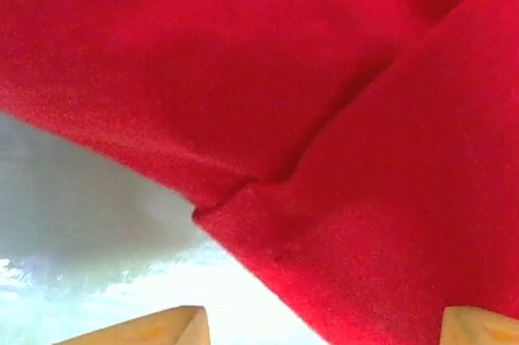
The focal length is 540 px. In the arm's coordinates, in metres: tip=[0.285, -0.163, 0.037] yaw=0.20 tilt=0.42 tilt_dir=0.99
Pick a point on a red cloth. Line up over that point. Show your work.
Red cloth: at (431, 50)
Going straight down, the gripper lands at: (317, 288)
Gap right in the image: about 0.019 m
Gap up in the image: about 0.043 m
Image right, in the arm's axes = (cos(yaw), sin(yaw)) = (cos(0.20), sin(0.20)) = (0.980, 0.199)
Image up, in the arm's axes = (-sin(yaw), cos(yaw)) = (-0.199, 0.980)
Move = gap right * image right + gap up * image up = 0.019 * (0.980, 0.199) + 0.043 * (-0.199, 0.980) = (0.010, 0.046) m
Target = tip + move = (0.285, -0.163) + (0.010, 0.046) = (0.295, -0.117) m
Distance to move = sqrt(0.010^2 + 0.046^2) = 0.047 m
Already lined up (within 0.02 m)? 0.047 >= 0.02, so no
